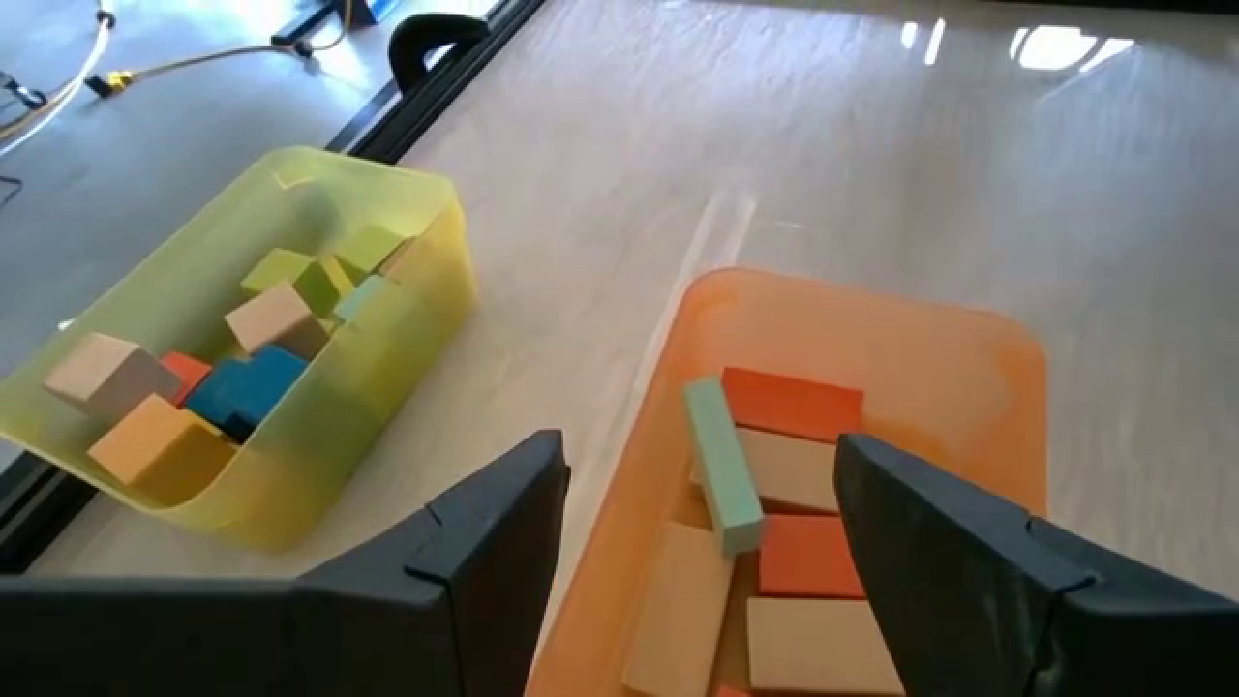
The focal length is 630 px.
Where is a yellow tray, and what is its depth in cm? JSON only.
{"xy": [306, 194], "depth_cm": 34.7}
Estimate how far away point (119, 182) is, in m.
2.018
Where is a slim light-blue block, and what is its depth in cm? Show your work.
Location: (721, 463)
Endpoints: (696, 383), (747, 551)
Size in the image = √((747 - 696)² + (551 - 383)²) = 176 px
Physical size ≈ 6.4 cm
Distance = focal length · physical size / size in the image = 630 · 6.4 / 176 = 22.9 cm
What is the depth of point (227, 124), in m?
2.152
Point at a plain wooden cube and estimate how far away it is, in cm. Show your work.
Location: (109, 374)
Endpoints: (93, 413), (137, 347)
Size in the image = √((137 - 93)² + (413 - 347)²) = 79 px
Physical size ≈ 3.1 cm
Distance = focal length · physical size / size in the image = 630 · 3.1 / 79 = 24.7 cm
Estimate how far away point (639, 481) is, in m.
0.219
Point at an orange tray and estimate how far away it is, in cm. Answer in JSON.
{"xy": [943, 364], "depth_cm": 24.4}
